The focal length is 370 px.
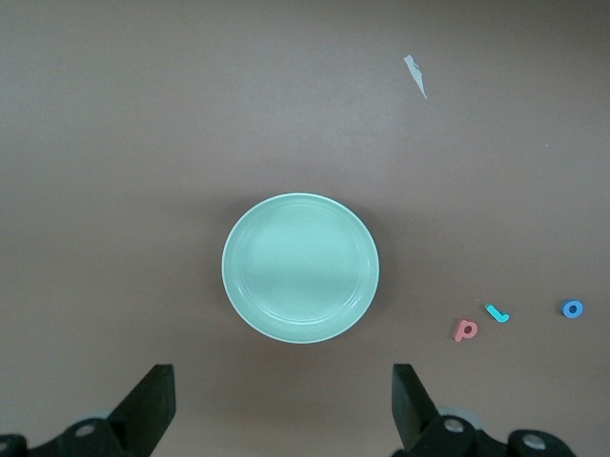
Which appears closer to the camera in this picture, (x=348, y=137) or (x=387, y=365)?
(x=348, y=137)

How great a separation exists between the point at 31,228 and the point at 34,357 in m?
0.193

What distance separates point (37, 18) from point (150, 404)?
52.0 centimetres

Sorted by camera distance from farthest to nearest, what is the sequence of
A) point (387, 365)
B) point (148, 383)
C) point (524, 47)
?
point (387, 365)
point (524, 47)
point (148, 383)

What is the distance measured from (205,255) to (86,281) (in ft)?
0.570

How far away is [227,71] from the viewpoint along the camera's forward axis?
1.458 ft

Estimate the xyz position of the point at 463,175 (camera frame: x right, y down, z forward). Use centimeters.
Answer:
(19.4, -7.1, 45.9)

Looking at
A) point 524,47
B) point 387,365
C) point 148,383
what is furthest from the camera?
point 387,365

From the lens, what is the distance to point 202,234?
0.487 meters

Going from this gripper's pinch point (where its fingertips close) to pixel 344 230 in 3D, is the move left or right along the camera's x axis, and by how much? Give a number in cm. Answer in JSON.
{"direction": "right", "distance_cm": 5.7}

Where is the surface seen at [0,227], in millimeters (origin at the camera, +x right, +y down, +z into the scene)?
(-415, -8, 494)

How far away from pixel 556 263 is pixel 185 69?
52.9 cm

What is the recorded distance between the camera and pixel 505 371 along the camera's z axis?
51.0cm

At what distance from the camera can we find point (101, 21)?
0.438 m

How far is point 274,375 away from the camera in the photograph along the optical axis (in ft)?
1.721

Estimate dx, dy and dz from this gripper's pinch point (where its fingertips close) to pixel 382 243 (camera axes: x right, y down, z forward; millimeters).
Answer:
(107, -48, 316)

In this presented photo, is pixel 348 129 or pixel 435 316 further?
pixel 435 316

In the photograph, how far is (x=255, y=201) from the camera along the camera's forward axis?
0.475m

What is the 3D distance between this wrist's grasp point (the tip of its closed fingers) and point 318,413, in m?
0.423

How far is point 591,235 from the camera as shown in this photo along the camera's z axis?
46.7 cm

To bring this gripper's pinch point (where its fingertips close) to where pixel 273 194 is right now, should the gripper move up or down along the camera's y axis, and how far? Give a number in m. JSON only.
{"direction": "up", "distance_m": 0.111}

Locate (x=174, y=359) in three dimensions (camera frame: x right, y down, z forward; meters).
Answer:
(-0.190, 0.181, 0.525)

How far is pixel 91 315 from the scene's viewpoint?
51.6 centimetres

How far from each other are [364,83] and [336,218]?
0.545ft

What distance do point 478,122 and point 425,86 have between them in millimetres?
79

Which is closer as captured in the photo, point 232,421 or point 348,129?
point 348,129

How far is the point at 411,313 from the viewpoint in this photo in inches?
19.60
